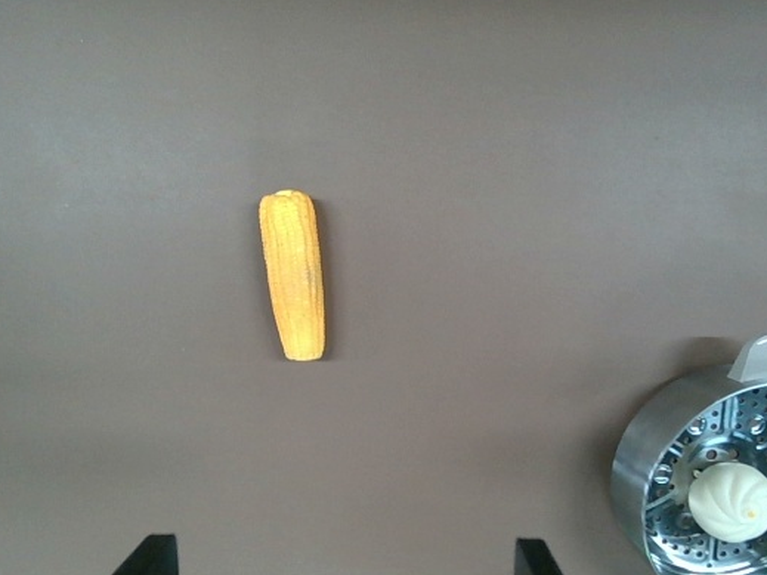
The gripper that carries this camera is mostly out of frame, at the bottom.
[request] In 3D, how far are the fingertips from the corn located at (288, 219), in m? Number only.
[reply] 0.383
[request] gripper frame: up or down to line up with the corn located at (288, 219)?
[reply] up
